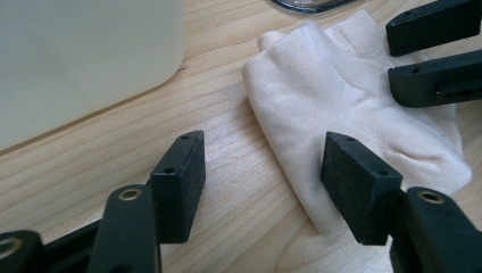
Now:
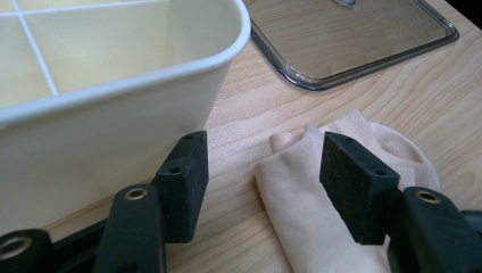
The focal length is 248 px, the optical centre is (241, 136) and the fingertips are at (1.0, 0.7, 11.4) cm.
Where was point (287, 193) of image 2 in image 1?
[277, 95]
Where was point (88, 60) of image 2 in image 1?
out of view
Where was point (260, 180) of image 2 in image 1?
[248, 83]
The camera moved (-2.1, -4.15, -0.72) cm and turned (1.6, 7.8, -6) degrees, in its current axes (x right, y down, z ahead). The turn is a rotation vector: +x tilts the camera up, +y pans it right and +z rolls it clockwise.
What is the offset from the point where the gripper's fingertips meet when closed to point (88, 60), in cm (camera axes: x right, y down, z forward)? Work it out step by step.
Match in image 1: out of view, so can't triangulate
Estimated depth: about 11.4 cm
Right of the camera = (x - centre x) * depth / focal length = (88 - 241) * 11.4 / 248 = -7.0 cm
Down from the camera = (y - centre y) * depth / focal length = (60 - 136) * 11.4 / 248 = -3.5 cm
From the fingertips = (right, down, depth) - fingertips = (-7.0, -3.5, 11.4) - (1.0, 0.7, 11.4) = (-8.0, -4.2, 0.0) cm
Between the fingers? no
